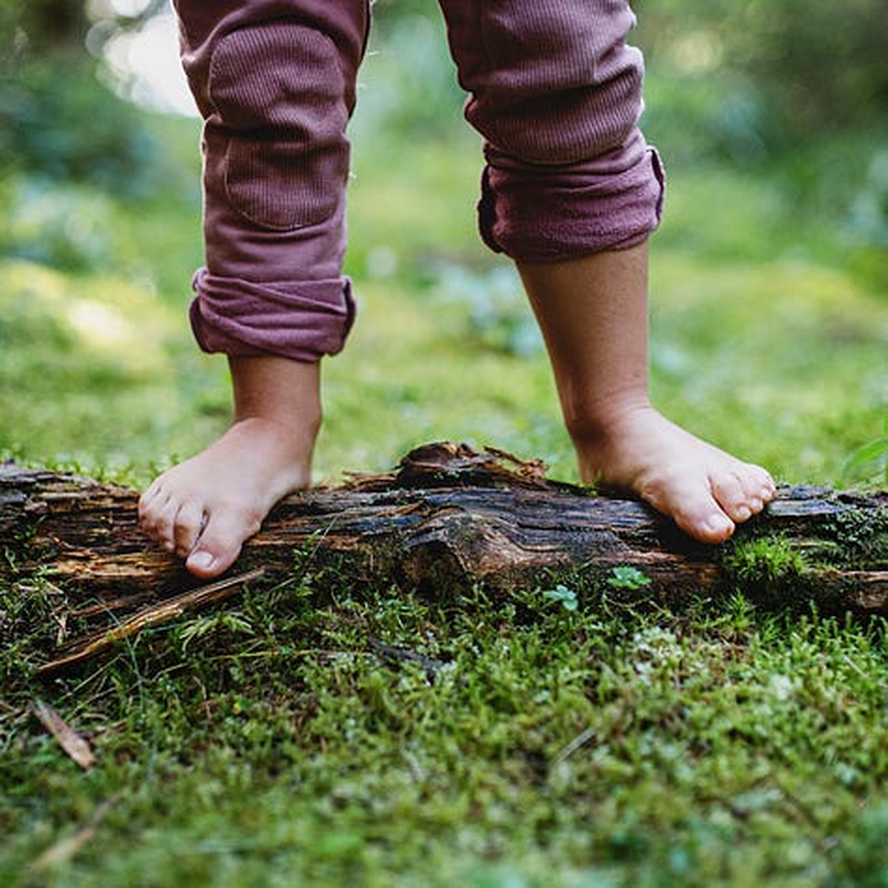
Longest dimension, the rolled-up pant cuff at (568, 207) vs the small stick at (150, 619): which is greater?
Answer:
small stick
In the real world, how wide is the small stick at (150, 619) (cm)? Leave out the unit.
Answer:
1.0
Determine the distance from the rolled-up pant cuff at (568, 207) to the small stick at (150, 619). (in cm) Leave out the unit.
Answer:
32.1
